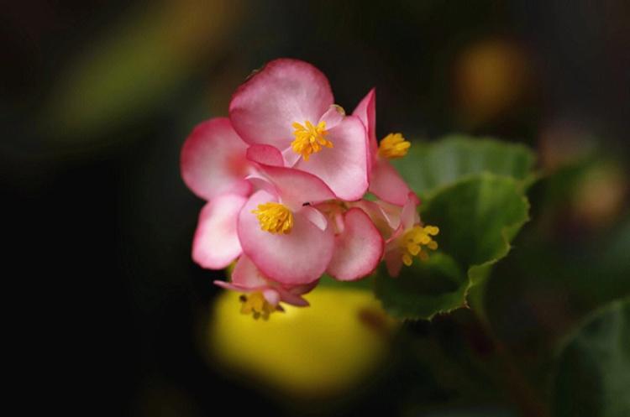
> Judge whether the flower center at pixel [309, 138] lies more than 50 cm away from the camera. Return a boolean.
False
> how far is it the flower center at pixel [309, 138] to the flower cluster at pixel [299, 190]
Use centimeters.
About 1.0 cm
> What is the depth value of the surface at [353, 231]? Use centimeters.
About 22.4 cm
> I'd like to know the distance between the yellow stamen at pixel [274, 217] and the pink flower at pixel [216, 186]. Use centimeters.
About 2.5 cm
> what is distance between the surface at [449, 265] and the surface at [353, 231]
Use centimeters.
About 3.5 cm
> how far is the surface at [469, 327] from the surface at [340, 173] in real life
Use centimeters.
About 5.3 cm
